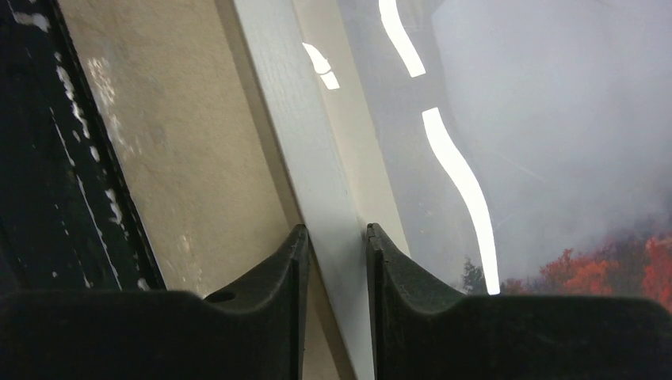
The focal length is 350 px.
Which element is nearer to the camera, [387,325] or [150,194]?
[387,325]

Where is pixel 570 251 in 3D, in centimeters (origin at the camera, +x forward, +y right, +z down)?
(16.3, 10.9, 2.7)

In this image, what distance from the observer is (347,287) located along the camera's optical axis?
15.2 cm

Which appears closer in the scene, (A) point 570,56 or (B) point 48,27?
(B) point 48,27

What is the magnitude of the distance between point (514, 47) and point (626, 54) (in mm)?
59

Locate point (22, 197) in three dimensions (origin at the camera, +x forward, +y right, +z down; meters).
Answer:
(0.131, -0.123, 0.001)

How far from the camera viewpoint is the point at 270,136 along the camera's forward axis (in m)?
0.150

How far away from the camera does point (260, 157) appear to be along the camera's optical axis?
0.492 ft

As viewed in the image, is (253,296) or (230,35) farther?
(230,35)

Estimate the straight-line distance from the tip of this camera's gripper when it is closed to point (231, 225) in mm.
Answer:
47

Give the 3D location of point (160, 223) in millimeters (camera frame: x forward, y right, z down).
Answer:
(144, -77, 12)

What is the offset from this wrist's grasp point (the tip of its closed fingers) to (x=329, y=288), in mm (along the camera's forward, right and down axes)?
(1, -4, 25)

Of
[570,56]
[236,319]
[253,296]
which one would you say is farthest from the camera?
[570,56]

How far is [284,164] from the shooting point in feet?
0.482

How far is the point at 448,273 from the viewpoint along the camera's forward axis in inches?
6.22

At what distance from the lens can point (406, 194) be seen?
152mm

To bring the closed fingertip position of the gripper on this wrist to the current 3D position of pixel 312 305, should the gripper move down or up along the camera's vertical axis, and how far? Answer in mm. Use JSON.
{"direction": "down", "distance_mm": 35}

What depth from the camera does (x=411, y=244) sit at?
15.5 cm

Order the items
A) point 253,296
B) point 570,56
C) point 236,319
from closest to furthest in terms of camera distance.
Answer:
1. point 236,319
2. point 253,296
3. point 570,56

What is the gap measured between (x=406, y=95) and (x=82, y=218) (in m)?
0.142

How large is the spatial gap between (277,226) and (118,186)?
67mm

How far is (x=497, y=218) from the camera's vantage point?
0.515 ft

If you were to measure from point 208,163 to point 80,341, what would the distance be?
0.401ft

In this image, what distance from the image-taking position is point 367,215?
0.498ft

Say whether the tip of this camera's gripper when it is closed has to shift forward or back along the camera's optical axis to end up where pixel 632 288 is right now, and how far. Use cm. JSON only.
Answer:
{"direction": "forward", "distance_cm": 2.2}

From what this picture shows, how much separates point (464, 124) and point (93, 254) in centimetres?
16.5
